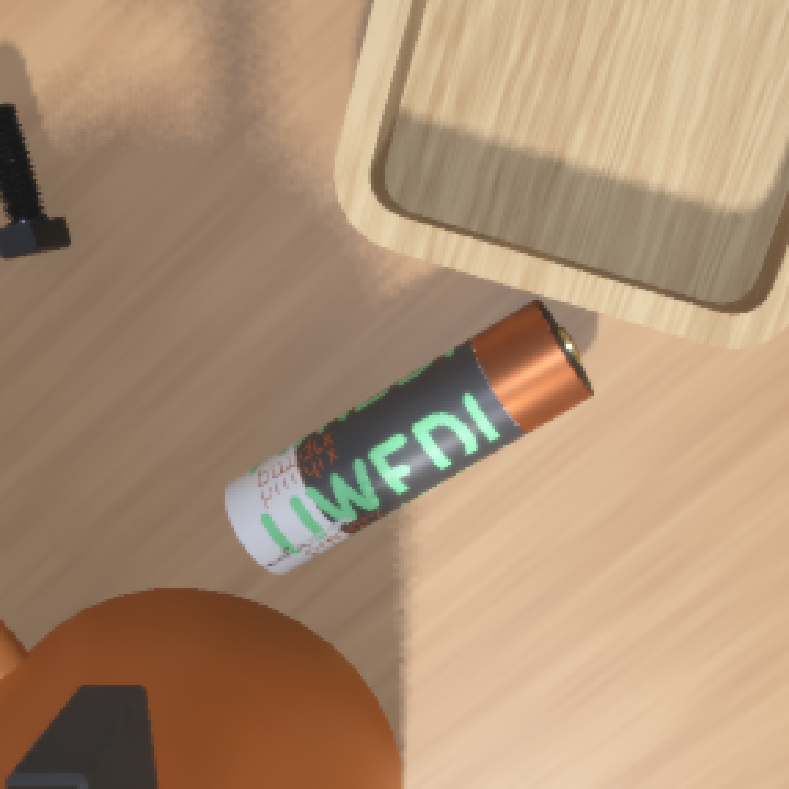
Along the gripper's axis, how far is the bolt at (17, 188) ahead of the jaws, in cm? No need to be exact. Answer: 6 centimetres
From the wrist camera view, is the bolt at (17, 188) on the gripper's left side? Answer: yes
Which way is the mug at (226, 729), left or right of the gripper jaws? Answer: left
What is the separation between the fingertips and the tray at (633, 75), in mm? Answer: 115 millimetres
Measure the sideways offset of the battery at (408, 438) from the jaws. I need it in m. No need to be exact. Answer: left: 0.02 metres
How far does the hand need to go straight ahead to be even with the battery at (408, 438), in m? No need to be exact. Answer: 0.05 metres
